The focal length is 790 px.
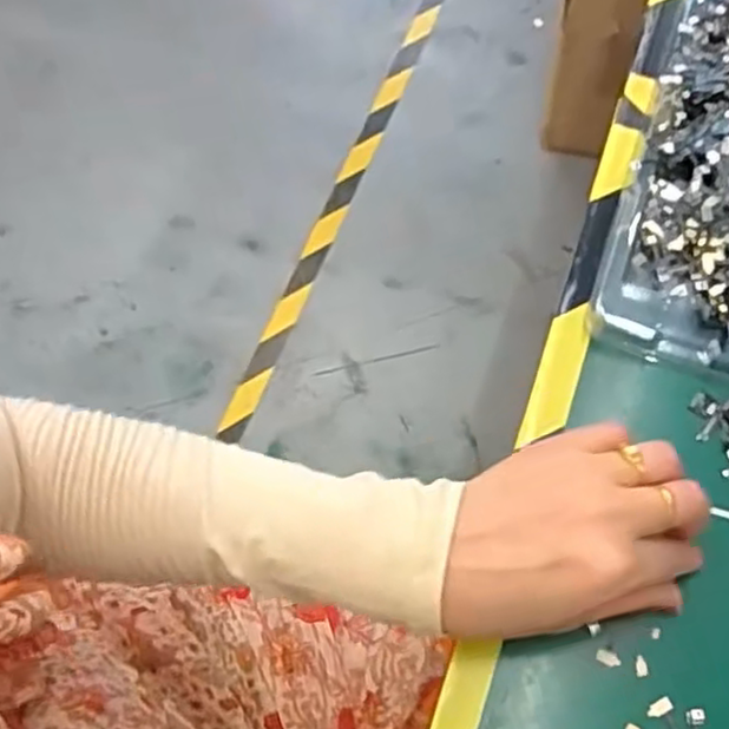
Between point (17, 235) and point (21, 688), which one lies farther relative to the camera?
point (17, 235)

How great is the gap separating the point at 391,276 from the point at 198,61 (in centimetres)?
55.8

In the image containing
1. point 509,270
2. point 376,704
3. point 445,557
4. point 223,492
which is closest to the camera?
point 445,557

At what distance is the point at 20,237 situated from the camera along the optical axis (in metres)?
1.40

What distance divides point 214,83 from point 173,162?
0.18m

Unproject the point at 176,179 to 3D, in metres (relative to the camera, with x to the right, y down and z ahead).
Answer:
(-0.301, -0.291, 1.456)

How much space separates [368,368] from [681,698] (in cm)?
97.2

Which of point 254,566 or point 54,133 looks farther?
point 54,133

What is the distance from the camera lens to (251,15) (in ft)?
5.44

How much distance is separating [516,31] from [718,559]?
1540 mm

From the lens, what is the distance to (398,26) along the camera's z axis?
1675 millimetres

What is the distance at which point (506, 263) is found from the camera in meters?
1.32

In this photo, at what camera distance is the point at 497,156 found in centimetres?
147.8

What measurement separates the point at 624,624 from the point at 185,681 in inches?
10.21

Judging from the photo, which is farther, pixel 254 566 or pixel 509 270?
pixel 509 270

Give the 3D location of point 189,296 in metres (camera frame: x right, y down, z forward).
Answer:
(-0.267, -0.094, 1.338)

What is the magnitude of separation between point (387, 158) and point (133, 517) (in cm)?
124.7

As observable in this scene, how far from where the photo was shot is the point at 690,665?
0.31 meters

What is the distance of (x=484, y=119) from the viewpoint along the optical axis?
1.54 meters

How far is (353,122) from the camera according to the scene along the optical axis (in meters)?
1.55

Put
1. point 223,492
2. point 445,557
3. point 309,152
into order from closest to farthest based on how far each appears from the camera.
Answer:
point 445,557, point 223,492, point 309,152

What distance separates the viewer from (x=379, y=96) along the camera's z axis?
5.196 ft

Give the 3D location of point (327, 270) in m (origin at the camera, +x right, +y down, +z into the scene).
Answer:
(-0.052, -0.141, 1.355)
